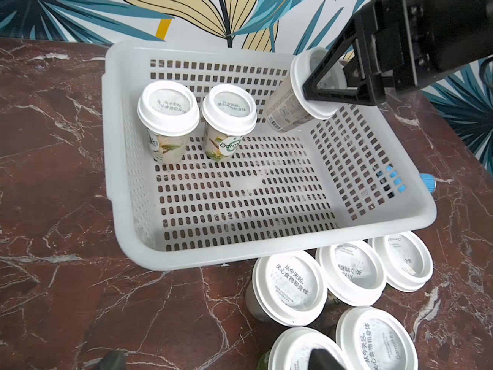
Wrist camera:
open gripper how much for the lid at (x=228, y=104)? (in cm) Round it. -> around 7cm
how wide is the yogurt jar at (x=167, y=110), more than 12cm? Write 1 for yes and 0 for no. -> 0
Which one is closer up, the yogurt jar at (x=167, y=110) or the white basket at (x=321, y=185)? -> the yogurt jar
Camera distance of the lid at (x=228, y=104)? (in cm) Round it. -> around 33cm
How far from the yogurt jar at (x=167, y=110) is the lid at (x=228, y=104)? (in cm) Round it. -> around 8cm
